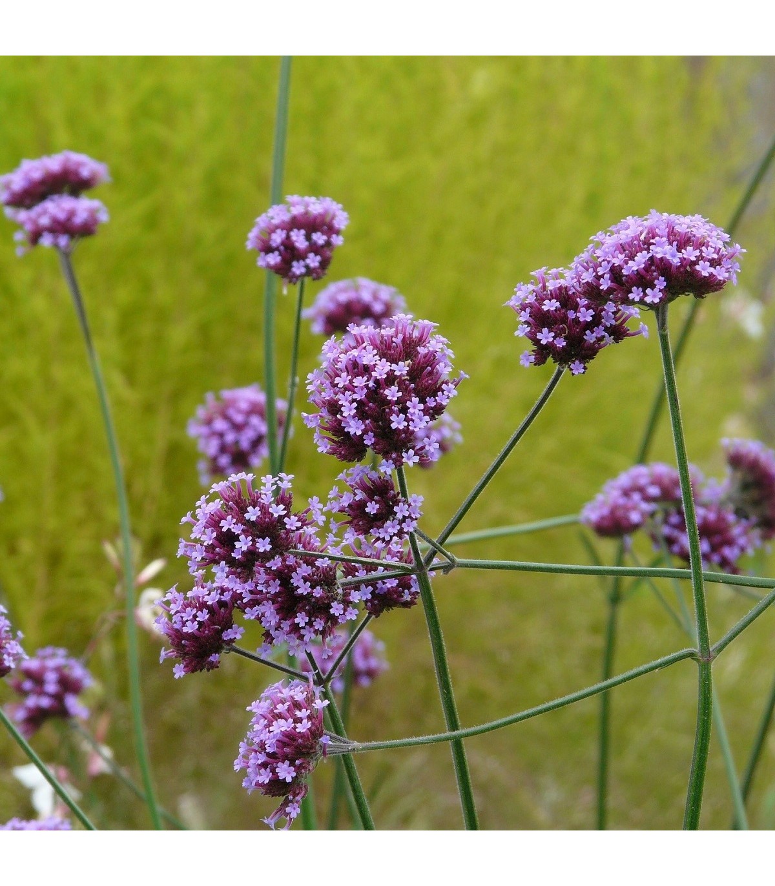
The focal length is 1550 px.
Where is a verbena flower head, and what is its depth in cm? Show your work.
Position in the image: (656, 259)
Endpoints: (571, 272), (741, 250)
Apparent size = sqrt((741 - 571)^2 + (272 - 250)^2) = 171 px
Real size ≈ 2.9 cm
Distance from the camera = focal length * real size / apparent size = 1550 * 2.9 / 171 = 26.3 cm
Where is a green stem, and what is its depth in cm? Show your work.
Position in the image: (125, 542)
Endpoints: (67, 254), (156, 826)
Apparent size = sqrt((156 - 67)^2 + (826 - 254)^2) = 579 px
Real size ≈ 14.5 cm
Distance from the camera = focal length * real size / apparent size = 1550 * 14.5 / 579 = 38.8 cm
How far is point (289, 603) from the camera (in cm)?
26.1
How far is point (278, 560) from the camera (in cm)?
25.7
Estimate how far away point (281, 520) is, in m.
0.261
